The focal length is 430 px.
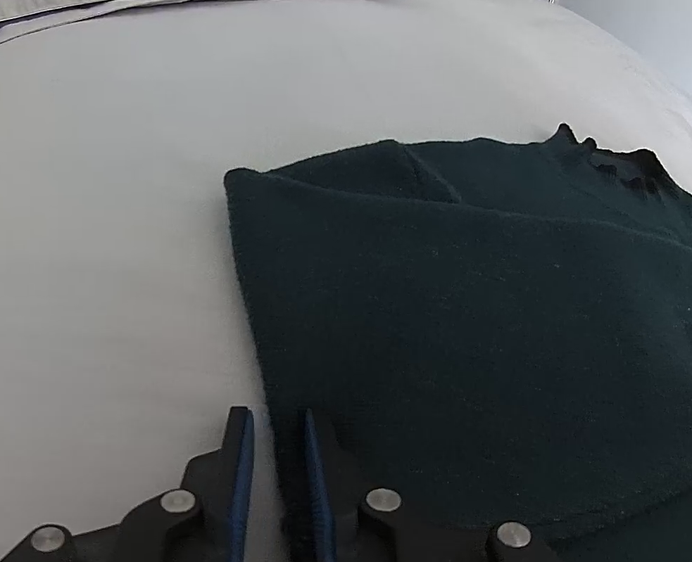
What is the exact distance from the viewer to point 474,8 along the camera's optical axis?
1.951 ft

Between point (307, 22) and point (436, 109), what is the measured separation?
20.4 centimetres

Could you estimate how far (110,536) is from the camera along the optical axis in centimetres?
6.2

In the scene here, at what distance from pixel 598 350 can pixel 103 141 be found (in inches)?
10.06

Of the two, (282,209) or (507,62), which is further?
(507,62)

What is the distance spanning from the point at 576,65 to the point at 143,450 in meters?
0.648

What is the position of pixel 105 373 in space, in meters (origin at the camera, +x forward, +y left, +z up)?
(0.117, 0.074, -0.029)

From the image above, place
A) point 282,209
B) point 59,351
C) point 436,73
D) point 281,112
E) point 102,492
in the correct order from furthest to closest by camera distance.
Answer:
point 436,73 → point 281,112 → point 282,209 → point 59,351 → point 102,492

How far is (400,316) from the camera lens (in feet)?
0.462

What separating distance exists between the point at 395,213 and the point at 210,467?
0.119m

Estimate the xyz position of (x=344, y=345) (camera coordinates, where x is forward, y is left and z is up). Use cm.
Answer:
(13.3, 0.0, -2.0)

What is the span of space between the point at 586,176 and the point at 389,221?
16.9cm

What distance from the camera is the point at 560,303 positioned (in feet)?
0.507

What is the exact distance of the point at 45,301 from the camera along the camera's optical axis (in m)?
0.129

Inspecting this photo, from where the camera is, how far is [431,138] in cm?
24.6

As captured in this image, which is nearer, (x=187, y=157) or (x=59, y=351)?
(x=59, y=351)

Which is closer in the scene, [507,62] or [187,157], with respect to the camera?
[187,157]

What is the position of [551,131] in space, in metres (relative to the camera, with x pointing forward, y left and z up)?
(0.296, -0.163, 0.115)

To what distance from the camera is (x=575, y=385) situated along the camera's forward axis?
13.3 centimetres

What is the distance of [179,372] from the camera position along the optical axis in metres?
0.123

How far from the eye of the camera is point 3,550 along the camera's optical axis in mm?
72

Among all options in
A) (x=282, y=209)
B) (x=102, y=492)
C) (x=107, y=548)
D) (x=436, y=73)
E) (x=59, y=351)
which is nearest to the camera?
(x=107, y=548)

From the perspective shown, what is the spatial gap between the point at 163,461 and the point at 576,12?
3018mm
